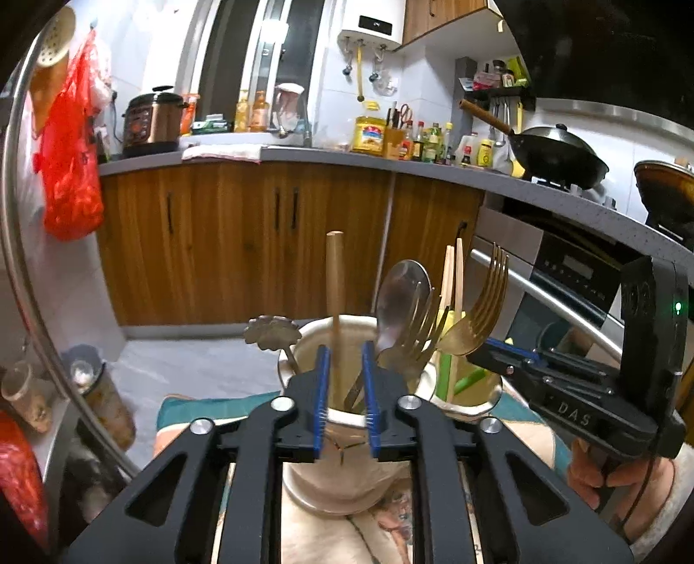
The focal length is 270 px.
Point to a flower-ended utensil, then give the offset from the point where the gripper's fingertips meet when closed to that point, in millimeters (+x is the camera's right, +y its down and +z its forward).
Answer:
(271, 332), offset (-34, -14, -15)

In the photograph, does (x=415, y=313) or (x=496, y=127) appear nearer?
(x=415, y=313)

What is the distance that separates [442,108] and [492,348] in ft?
4.882

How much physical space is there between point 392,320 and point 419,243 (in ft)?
2.456

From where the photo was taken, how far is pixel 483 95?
3.096 ft

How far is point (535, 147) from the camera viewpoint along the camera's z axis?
533 mm

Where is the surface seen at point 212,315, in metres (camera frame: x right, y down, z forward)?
(-0.563, 0.120, 1.014)

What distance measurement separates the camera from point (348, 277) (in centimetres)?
113.0

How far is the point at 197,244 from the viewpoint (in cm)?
86.2

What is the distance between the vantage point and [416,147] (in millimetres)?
1121

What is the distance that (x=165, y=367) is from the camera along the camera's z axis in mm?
864

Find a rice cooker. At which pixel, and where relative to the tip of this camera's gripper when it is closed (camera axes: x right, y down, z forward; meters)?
(152, 119), offset (-0.737, -0.667, 0.520)

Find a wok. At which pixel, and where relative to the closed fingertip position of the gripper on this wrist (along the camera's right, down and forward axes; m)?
[559,158], offset (0.584, -0.389, 0.365)

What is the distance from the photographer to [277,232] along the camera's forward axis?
3.105 feet

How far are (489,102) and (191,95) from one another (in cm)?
161.1

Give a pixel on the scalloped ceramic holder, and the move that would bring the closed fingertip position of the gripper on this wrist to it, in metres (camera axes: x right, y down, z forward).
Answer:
(338,473), offset (-0.005, 0.069, -0.007)

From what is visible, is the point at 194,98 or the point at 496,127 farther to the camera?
the point at 194,98

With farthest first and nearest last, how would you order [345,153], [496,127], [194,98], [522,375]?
[194,98]
[345,153]
[496,127]
[522,375]

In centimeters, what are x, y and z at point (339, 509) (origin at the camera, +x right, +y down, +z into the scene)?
(-0.6, 17.5, 15.7)

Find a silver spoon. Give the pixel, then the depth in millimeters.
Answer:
(401, 295), 145 millimeters

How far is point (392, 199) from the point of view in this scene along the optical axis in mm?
1002

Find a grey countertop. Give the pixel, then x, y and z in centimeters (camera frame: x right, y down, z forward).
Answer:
[329, 154], at (-6.3, -45.8, 84.7)

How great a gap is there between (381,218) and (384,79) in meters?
0.959
